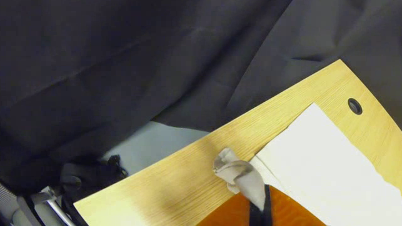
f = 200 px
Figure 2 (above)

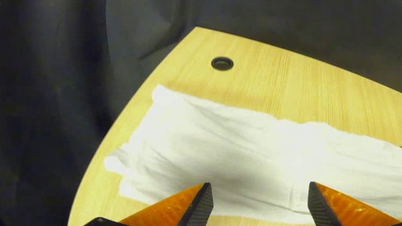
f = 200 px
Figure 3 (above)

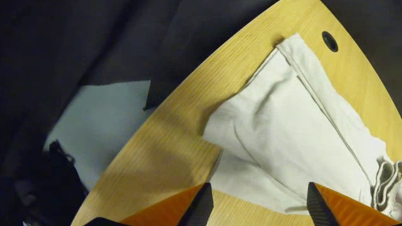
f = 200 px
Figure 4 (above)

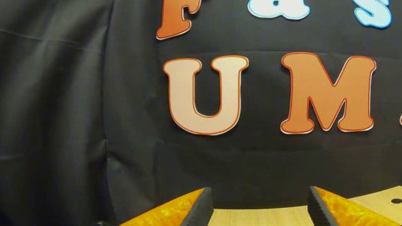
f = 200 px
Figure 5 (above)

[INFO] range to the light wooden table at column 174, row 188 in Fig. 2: 0.267 metres
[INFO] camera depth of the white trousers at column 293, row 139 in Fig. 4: 0.284 metres
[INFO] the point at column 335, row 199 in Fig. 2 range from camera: 0.280 metres
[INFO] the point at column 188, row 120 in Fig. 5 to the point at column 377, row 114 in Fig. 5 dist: 0.734 metres
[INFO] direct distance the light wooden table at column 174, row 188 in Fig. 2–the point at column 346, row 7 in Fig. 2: 0.607 metres
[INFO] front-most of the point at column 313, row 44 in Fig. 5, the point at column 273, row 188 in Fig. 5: the point at column 313, row 44 in Fig. 5
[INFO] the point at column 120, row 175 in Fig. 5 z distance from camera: 0.793 metres
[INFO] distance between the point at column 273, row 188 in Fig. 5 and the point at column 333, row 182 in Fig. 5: 0.251 metres
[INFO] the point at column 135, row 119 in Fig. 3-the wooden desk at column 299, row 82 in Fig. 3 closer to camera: the point at column 135, row 119 in Fig. 3
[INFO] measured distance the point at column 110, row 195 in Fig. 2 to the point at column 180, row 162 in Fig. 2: 0.125 metres
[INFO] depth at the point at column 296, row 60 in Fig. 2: 0.532 metres
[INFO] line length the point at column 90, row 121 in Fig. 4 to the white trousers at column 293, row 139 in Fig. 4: 0.872 metres
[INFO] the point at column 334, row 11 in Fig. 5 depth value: 0.543 metres
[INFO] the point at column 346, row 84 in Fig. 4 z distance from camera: 0.392 metres
